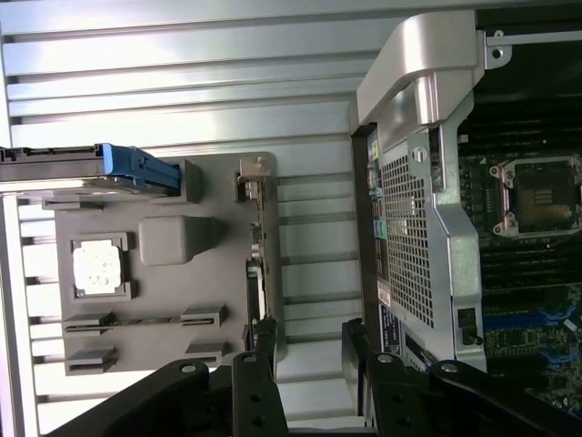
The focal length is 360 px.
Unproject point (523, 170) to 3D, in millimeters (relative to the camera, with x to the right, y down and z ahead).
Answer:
(222, -50, 337)

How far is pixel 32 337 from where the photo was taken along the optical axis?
0.36 metres

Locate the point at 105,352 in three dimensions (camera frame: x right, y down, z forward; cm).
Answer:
(-17.6, 12.3, 33.7)

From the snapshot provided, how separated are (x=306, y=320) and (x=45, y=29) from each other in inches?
15.27

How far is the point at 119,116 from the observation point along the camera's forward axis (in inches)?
13.96

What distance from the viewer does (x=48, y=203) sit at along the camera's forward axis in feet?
1.01

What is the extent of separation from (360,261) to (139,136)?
0.820 feet

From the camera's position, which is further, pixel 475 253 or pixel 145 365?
pixel 145 365

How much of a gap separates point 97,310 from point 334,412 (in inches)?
10.02

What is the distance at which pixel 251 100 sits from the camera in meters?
0.35

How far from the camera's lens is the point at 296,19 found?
0.35 m

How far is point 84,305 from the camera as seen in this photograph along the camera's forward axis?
342mm

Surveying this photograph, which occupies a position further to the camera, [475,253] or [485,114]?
[485,114]

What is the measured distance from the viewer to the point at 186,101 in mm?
355

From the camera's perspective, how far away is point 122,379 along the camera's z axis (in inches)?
14.04

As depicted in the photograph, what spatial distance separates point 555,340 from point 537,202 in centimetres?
13.5

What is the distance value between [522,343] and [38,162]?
42.1cm

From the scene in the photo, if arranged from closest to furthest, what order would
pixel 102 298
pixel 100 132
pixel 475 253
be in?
pixel 475 253, pixel 102 298, pixel 100 132

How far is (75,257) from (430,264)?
0.31m

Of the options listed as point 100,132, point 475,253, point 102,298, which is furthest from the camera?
point 100,132

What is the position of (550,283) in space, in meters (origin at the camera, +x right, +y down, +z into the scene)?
(0.249, 0.058, 0.339)

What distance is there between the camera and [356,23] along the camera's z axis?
0.35 metres

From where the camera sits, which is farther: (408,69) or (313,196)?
(313,196)
